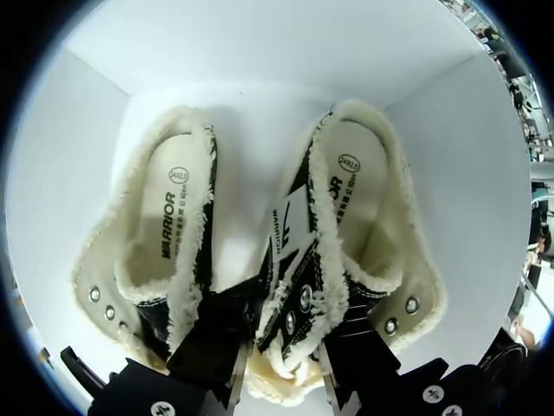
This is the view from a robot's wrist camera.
Between the spot at pixel (170,144) and the spot at pixel (164,289), which is further from where the shot was taken?
A) the spot at pixel (164,289)
B) the spot at pixel (170,144)
Answer: B
I want to know how far the spot at pixel (400,290) is from the spot at pixel (164,289).
A) 8.2 centimetres
B) 11.9 centimetres
Answer: B
Please report the distance between the lens and the spot at pixel (360,210).
A) 11.7 centimetres
B) 5.6 centimetres
Answer: A
What's the range from the camera to the spot at pixel (240,263)?
A) 48.1 centimetres
B) 14.5 centimetres
C) 87.4 centimetres
D) 26.4 centimetres
Answer: B
